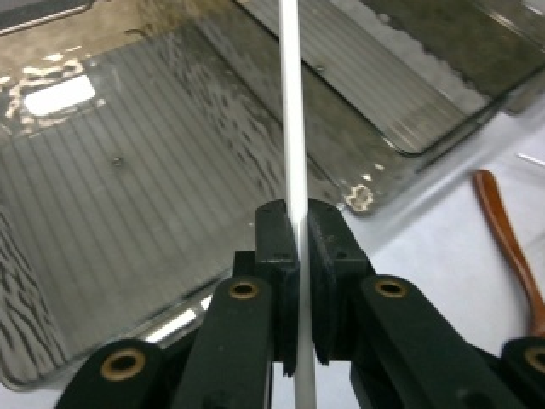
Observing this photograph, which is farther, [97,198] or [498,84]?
[498,84]

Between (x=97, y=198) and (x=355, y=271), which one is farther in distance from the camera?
(x=97, y=198)

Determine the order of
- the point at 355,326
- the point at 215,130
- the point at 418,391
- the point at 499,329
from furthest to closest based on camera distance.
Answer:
the point at 215,130 → the point at 499,329 → the point at 355,326 → the point at 418,391

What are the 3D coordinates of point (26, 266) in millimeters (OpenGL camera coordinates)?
(-143, -36, -210)

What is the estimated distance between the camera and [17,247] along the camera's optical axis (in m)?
0.21

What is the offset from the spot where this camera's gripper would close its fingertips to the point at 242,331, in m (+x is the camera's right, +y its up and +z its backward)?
(-0.012, -0.013, 0.054)

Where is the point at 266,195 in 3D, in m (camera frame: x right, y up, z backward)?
(-0.004, 0.006, -0.256)

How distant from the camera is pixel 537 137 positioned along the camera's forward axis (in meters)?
0.32

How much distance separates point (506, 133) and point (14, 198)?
0.38 metres

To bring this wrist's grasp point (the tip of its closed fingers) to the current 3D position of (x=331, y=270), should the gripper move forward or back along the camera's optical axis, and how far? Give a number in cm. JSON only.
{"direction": "back", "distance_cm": 3.7}

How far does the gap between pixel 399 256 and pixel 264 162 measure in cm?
11.0

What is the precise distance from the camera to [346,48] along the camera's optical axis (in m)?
0.34

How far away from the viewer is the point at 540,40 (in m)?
0.28

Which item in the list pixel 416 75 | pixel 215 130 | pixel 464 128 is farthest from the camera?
pixel 416 75

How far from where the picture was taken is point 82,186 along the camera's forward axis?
0.802 ft

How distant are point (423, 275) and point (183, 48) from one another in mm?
252

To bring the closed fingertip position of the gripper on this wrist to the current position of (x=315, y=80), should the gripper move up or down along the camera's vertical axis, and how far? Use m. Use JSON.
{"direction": "up", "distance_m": 0.080}

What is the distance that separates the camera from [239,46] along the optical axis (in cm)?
26.5

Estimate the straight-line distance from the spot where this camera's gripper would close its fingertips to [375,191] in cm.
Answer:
13.0

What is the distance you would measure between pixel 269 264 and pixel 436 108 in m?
0.29

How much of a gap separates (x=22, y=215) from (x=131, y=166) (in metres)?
0.07

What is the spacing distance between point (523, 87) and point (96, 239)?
11.20 inches

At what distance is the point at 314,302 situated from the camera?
3.45 inches

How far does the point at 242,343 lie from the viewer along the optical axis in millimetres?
57

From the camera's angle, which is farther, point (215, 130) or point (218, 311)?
point (215, 130)

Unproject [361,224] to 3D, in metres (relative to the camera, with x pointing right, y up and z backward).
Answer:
(0.062, -0.014, -0.258)

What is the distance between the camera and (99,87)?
28.7 centimetres
